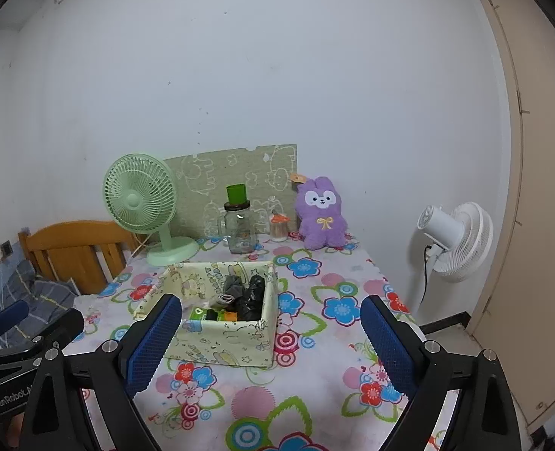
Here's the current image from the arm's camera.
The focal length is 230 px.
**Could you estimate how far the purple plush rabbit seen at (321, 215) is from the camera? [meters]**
0.641 m

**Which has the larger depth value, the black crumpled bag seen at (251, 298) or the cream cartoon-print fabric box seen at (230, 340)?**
the black crumpled bag

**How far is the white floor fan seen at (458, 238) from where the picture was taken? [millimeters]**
597 mm

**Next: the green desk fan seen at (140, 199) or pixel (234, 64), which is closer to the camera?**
the green desk fan seen at (140, 199)

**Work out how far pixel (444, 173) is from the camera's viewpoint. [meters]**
0.735 m

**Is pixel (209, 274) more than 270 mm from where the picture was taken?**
yes

